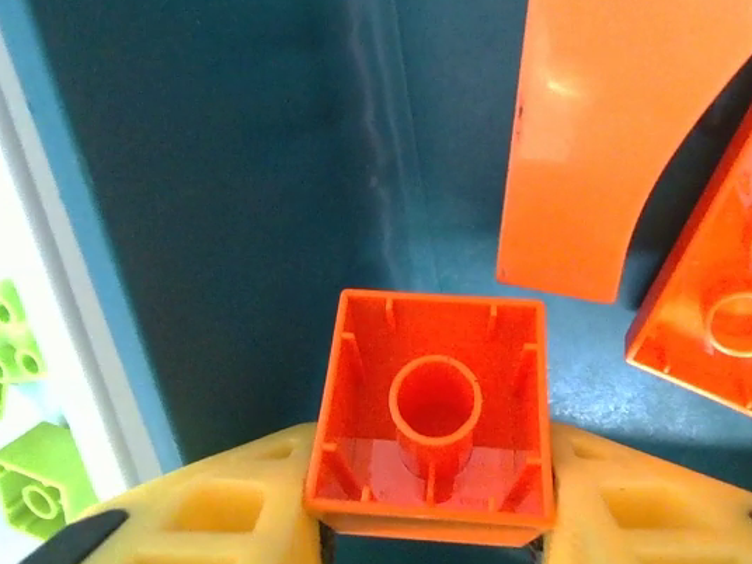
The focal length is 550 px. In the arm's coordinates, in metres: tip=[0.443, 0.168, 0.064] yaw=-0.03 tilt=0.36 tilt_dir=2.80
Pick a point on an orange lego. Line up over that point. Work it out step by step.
Orange lego: at (432, 403)
Where the gripper would land: (437, 450)
Offset right in the picture ~ 0.000 m
Offset up in the picture ~ 0.010 m
Picture right, in the arm's axes = (cos(yaw), sin(yaw)) = (cos(-0.03), sin(-0.03)) = (1.000, -0.030)
Picture up, in the arm's axes = (-sin(yaw), cos(yaw)) = (0.030, 1.000)
Move = offset right * picture right + offset up * picture up = 0.000 * (1.000, -0.030) + 0.010 * (0.030, 1.000) = (0.000, 0.010) m
Goal = tip + move = (0.443, 0.168) + (0.000, 0.010) = (0.443, 0.178) m
Distance to move = sqrt(0.000**2 + 0.010**2) = 0.010 m
Lined up before the move (within 0.02 m)? 0.010 < 0.02, so yes
